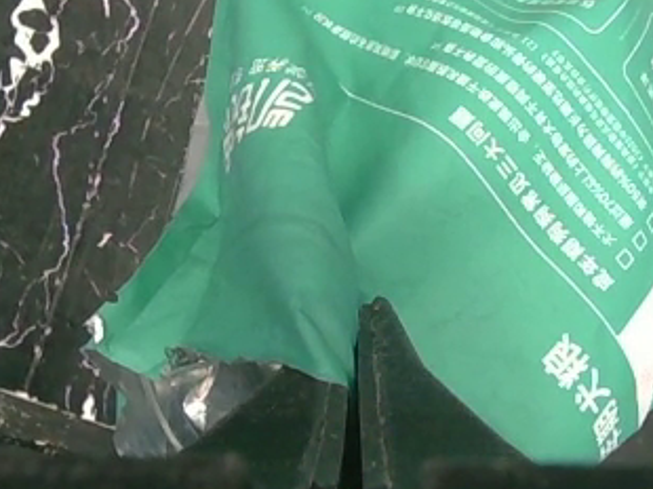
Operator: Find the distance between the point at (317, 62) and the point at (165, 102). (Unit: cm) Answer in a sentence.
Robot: I get 24.7 centimetres.
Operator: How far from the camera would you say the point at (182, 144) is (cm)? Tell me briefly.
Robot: Roughly 40.7 centimetres.
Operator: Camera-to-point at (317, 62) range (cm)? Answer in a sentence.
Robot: The depth is 17.3 centimetres.
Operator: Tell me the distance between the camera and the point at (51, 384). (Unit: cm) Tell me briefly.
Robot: Around 42.5 centimetres.
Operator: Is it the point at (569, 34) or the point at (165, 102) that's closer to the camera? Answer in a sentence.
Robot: The closer one is the point at (569, 34).
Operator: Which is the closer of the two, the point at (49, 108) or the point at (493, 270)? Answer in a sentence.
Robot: It's the point at (493, 270).
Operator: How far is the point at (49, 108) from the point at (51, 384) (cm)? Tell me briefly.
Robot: Best guess: 13.8 centimetres.
